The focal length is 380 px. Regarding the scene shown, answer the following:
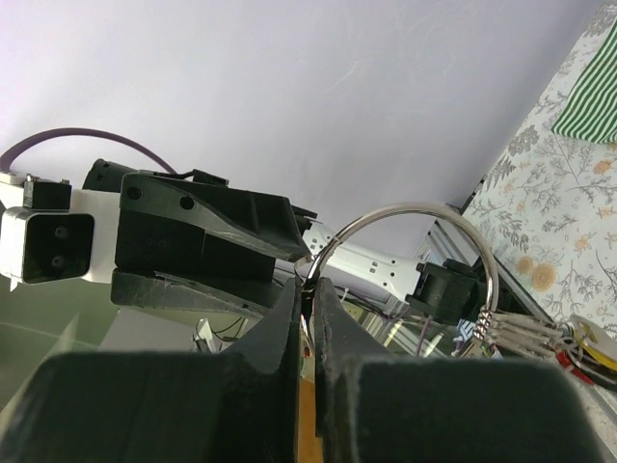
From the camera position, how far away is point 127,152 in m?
0.73

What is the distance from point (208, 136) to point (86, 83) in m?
0.23

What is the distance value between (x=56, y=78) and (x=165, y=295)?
0.67m

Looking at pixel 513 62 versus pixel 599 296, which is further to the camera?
pixel 513 62

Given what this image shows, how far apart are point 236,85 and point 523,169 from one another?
0.52m

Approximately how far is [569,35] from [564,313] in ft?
1.61

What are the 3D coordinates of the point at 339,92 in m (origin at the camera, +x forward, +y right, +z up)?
(0.700, 0.052, 0.267)

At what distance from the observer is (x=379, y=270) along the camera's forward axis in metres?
0.55

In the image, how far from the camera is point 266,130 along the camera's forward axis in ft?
2.39

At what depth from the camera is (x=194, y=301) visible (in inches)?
8.33

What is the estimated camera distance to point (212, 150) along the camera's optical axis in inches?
29.30

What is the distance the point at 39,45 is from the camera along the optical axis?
0.65 meters

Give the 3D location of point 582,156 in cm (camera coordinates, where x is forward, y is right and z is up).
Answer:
(52.1, 37.9, 11.1)

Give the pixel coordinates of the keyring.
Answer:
[412, 205]

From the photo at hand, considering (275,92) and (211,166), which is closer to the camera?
(275,92)

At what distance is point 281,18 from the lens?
0.64 m

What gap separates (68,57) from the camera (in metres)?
0.65

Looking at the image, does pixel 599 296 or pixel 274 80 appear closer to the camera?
pixel 599 296
